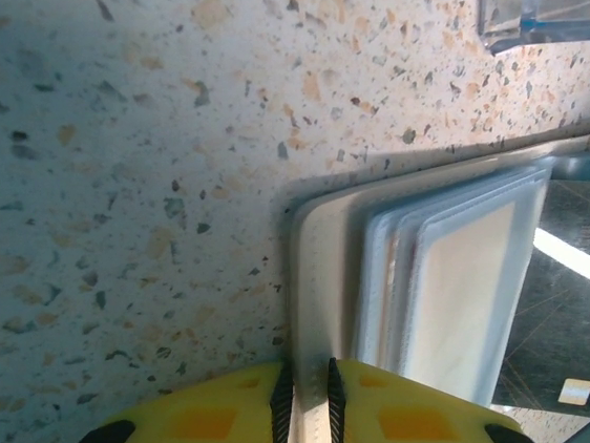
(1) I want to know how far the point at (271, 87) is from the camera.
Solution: 67 millimetres
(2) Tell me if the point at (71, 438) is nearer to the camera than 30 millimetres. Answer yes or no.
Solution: no
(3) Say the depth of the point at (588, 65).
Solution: 114 millimetres
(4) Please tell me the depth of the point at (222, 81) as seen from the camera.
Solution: 62 millimetres
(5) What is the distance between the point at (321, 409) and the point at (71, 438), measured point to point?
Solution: 53 millimetres
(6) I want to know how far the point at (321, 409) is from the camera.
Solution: 97 millimetres
